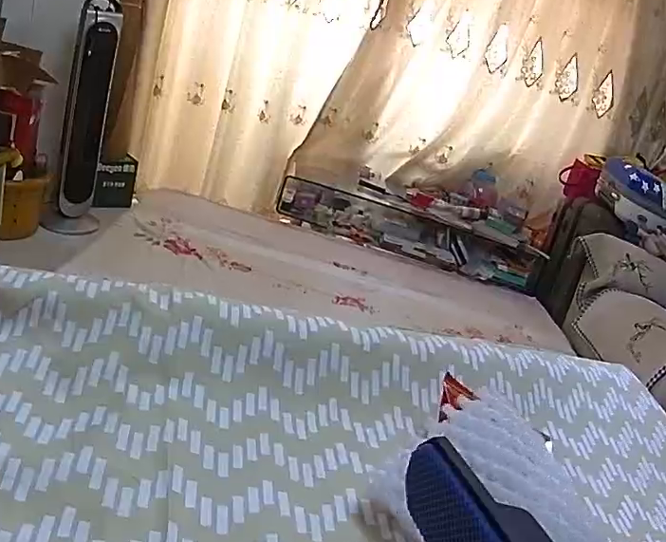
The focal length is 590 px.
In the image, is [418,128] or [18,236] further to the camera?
[418,128]

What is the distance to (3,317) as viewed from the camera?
28.1cm

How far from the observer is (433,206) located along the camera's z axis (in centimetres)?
266.9

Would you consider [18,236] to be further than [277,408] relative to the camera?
Yes

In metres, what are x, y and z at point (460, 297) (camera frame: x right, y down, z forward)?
(0.513, 0.100, 2.291)

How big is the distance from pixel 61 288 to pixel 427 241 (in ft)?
7.788

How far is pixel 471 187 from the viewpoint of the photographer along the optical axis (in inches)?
110.59

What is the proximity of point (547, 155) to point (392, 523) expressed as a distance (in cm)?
286.3

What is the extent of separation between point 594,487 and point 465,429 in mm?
142

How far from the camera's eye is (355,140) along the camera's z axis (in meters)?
2.801

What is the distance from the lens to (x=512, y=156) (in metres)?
2.826

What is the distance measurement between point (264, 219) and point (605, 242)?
1.475 metres

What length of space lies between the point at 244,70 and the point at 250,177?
0.520m

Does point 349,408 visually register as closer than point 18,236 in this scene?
Yes

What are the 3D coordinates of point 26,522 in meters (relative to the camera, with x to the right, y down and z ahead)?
(-0.111, 0.097, 0.183)

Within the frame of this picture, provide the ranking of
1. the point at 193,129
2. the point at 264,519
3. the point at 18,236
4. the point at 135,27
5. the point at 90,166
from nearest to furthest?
the point at 264,519
the point at 18,236
the point at 90,166
the point at 135,27
the point at 193,129

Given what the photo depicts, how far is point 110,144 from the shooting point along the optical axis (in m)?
2.496

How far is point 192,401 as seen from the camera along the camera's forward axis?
290 millimetres

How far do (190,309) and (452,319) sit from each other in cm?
179.2

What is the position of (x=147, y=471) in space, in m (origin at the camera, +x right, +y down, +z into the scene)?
(-0.077, 0.088, 0.234)

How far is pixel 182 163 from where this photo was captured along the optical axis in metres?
2.763

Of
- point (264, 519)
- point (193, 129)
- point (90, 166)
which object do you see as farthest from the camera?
point (193, 129)

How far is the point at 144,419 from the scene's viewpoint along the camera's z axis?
0.264m
